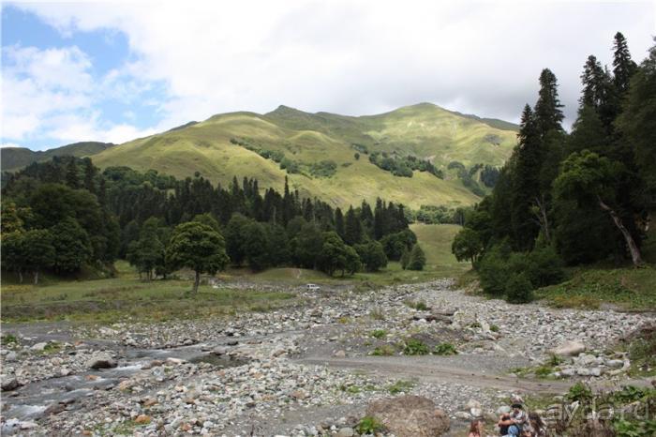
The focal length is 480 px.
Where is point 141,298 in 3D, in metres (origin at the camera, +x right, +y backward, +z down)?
(-22.20, -57.16, 9.56)

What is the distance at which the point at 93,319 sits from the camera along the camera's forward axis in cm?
4356

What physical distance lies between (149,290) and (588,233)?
54.4 meters

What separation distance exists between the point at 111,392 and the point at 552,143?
5588 centimetres

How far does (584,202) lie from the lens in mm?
44875

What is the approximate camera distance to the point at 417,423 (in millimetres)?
14227

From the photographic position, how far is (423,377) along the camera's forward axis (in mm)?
20703

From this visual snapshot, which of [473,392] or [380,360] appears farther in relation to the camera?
[380,360]

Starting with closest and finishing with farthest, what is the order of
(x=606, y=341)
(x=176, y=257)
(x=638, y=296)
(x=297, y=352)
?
(x=606, y=341)
(x=297, y=352)
(x=638, y=296)
(x=176, y=257)

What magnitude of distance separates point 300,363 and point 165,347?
1329 centimetres

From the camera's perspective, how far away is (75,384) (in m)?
23.7

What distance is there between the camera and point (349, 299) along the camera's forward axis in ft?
218

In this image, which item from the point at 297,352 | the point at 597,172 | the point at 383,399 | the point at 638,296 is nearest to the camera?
the point at 383,399

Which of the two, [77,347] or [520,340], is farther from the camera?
[77,347]

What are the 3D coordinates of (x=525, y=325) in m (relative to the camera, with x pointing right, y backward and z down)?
(12.80, -31.06, 6.96)

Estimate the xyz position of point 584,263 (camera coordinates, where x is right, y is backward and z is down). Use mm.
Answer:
(27312, -51031, 4843)

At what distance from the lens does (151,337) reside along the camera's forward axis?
1471 inches

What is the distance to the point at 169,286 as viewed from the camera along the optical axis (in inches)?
2859

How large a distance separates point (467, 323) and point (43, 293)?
174ft

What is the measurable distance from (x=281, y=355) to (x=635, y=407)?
19.2 m

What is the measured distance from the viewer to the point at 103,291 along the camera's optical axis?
62344mm

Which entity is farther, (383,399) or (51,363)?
(51,363)

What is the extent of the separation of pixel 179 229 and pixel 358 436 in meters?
59.3
